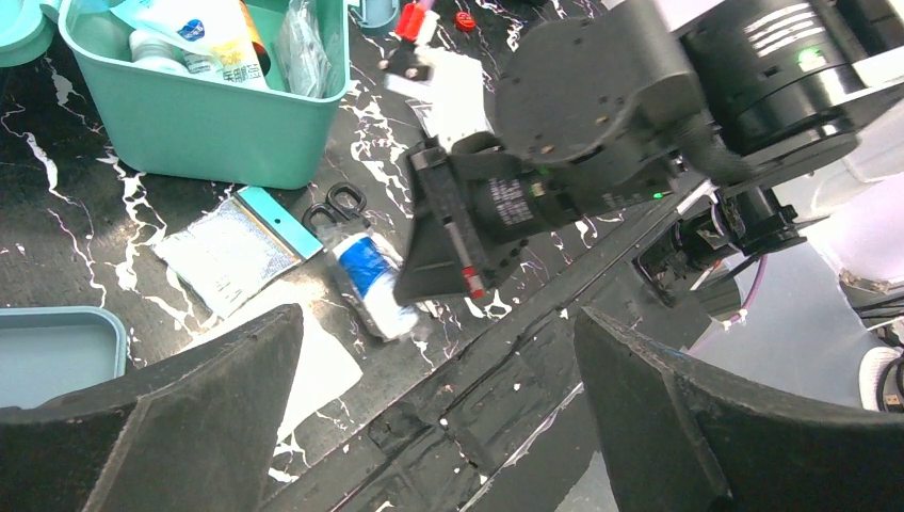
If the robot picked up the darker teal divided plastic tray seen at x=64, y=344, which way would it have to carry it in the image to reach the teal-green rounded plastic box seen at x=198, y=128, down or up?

Up

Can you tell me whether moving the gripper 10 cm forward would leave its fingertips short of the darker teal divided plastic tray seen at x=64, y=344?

Nope

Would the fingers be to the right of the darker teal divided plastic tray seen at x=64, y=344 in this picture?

Yep

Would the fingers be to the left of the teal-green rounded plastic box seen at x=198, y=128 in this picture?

Nope

